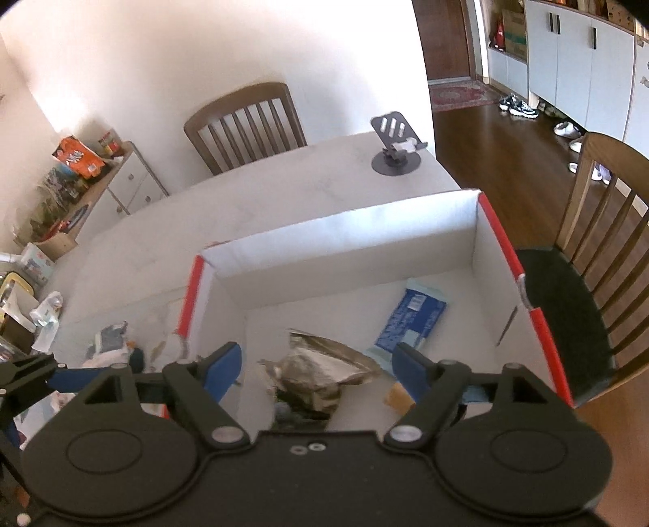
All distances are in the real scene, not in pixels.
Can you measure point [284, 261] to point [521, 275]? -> 21.8 cm
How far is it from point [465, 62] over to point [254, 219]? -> 303.8 cm
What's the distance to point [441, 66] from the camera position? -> 219.6 cm
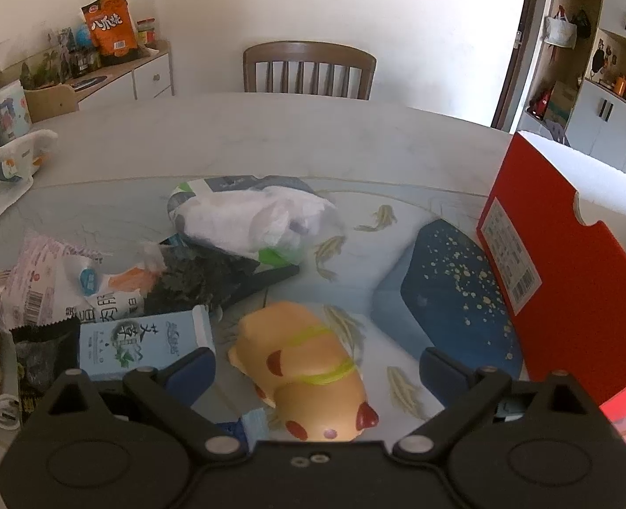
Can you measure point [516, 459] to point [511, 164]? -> 25.0 cm
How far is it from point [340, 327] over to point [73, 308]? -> 17.5 cm
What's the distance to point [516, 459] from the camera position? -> 4.3 cm
